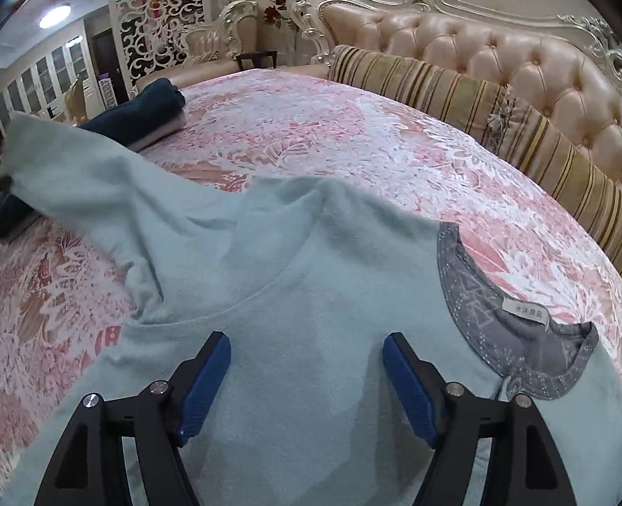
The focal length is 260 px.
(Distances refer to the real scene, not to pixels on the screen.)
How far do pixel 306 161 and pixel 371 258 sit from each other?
12.3 centimetres

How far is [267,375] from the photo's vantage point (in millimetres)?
105

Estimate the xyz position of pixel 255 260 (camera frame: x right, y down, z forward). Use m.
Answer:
(-0.031, 0.004, 0.144)

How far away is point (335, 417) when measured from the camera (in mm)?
93

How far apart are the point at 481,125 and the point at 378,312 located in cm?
56.0

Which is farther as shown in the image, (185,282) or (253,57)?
(253,57)

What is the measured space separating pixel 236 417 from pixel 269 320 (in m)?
0.049

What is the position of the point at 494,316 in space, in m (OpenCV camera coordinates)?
(0.108, 0.036, 0.122)

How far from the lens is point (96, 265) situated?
15.1 centimetres

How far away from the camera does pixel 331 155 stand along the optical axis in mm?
228

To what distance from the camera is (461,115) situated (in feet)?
1.474

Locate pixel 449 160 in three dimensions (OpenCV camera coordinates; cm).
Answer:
(14.8, -10.1, 23.7)

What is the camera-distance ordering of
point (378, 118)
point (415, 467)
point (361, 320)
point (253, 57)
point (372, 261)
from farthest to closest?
point (253, 57)
point (378, 118)
point (372, 261)
point (361, 320)
point (415, 467)

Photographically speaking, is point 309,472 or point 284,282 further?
point 284,282

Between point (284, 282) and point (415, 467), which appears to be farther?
point (284, 282)

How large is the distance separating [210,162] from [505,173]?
329 mm

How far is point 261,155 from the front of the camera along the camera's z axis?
23.0cm

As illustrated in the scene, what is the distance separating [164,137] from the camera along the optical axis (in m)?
0.282

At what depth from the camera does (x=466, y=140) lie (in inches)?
10.99

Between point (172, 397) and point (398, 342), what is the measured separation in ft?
0.289

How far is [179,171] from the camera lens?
0.222 metres

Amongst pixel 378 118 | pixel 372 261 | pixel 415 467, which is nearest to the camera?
pixel 415 467

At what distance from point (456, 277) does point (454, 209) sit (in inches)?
2.97
